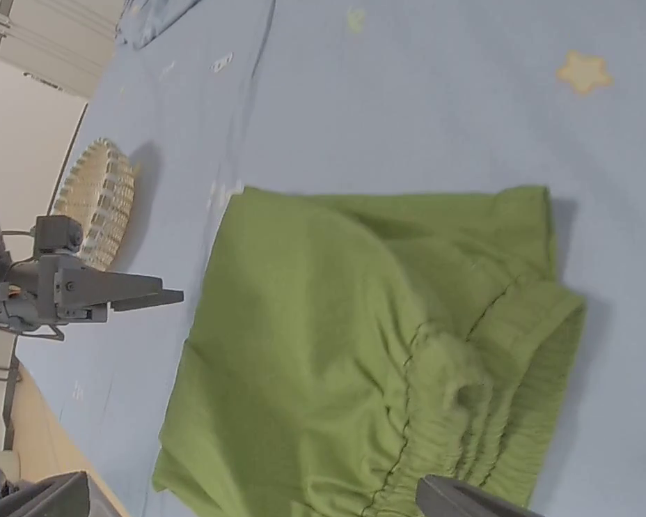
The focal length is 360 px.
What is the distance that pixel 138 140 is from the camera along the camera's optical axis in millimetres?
601

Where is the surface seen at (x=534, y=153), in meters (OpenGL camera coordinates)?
(0.131, 0.065, -0.211)

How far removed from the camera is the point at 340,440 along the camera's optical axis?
21.1cm

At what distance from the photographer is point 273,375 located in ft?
0.81

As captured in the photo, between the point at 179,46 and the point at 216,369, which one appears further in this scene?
the point at 179,46

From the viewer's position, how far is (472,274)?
19.9 cm

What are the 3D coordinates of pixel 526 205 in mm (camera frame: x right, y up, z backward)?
(113, 31, -193)

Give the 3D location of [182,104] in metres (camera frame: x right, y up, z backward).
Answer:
(-0.213, 0.251, -0.527)

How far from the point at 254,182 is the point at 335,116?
0.10m

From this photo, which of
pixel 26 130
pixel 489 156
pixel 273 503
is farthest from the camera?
pixel 26 130

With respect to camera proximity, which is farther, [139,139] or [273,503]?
[139,139]

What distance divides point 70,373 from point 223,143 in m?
0.48

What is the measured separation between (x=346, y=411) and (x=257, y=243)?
0.459 feet

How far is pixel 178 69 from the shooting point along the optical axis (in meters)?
0.60

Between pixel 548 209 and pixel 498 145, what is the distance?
59mm

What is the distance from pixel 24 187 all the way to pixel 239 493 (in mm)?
3728

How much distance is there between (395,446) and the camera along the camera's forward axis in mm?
189

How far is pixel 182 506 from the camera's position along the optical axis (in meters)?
0.27

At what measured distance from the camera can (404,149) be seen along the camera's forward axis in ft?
0.87

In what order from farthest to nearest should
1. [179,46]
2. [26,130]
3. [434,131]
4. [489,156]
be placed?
1. [26,130]
2. [179,46]
3. [434,131]
4. [489,156]

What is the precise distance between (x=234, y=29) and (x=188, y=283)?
41.0 centimetres

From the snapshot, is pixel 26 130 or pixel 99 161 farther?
pixel 26 130

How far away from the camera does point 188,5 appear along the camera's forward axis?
2.218 feet
